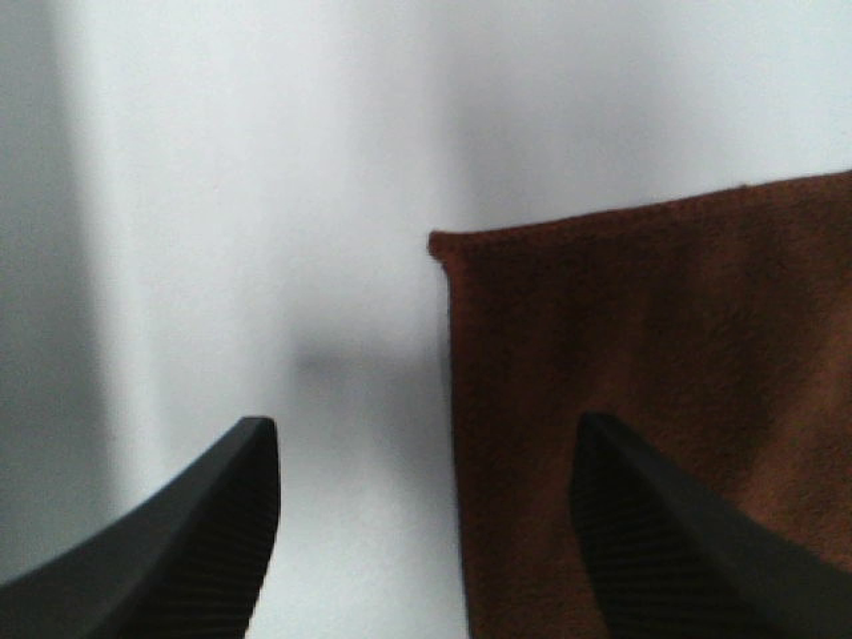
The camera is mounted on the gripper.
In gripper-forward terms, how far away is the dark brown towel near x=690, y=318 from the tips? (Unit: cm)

3.6cm.

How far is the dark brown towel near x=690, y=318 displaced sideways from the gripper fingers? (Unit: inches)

2.4in right.

